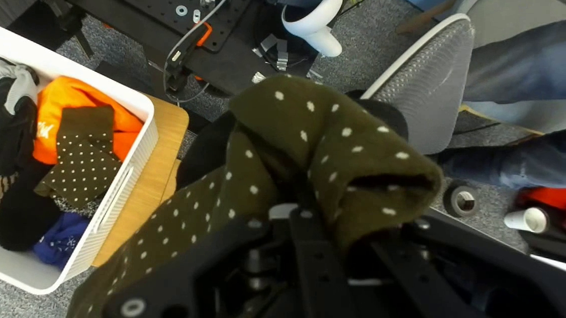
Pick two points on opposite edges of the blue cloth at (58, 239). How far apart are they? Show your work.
True size ≈ 8.7 cm
Opposite edges: (45, 262), (74, 213)
Apparent size = √((74 - 45)² + (262 - 213)²) = 57 px
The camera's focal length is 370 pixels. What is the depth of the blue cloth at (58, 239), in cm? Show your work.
Distance from the camera = focal length · true size / apparent size = 370 · 8.7 / 57 = 56.5 cm
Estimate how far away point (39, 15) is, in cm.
124.9
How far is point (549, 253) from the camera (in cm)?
159.3
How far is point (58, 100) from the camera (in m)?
0.611
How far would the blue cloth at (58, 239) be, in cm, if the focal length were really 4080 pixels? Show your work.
Distance from the camera = focal length · true size / apparent size = 4080 · 8.7 / 57 = 622.7 cm
